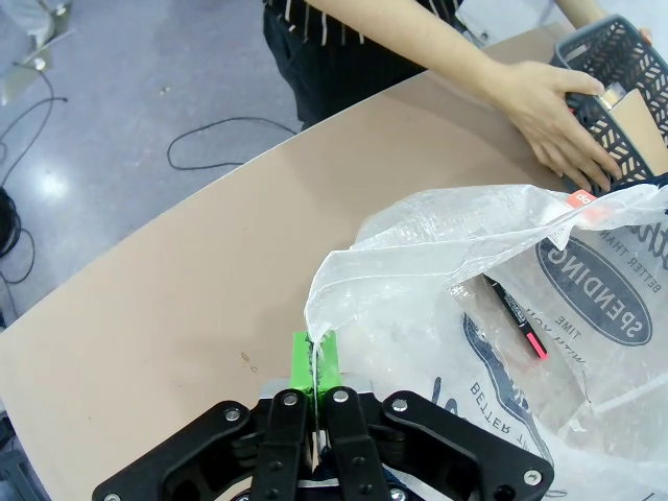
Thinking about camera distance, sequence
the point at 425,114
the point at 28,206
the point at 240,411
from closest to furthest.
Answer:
the point at 240,411 → the point at 425,114 → the point at 28,206

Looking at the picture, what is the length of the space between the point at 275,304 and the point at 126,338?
0.158 metres

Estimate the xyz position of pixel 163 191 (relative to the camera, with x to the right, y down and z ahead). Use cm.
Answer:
(-68.1, -29.8, 131.0)

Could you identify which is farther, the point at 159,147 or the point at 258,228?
the point at 159,147

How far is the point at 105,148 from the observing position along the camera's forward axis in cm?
134.0

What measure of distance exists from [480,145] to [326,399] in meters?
0.377

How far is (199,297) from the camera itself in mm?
346

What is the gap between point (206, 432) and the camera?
0.299 ft

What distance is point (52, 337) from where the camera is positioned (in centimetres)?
32.6

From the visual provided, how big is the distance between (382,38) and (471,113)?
144 mm

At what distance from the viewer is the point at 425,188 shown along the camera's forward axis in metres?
0.382

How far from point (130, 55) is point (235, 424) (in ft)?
6.568

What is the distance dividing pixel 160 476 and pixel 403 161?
0.371 metres

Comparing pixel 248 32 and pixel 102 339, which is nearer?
pixel 102 339

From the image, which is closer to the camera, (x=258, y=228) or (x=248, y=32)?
(x=258, y=228)

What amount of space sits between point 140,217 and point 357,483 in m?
1.462

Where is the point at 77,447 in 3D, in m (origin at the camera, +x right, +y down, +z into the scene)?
(-0.283, 0.191, 0.302)

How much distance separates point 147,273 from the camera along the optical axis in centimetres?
34.8

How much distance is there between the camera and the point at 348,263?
15.5 cm

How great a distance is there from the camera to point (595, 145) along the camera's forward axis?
284 millimetres

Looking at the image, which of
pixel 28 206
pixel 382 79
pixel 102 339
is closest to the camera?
pixel 102 339

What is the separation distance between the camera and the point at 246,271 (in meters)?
0.354

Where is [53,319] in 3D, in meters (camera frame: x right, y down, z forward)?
(-0.319, 0.056, 0.330)
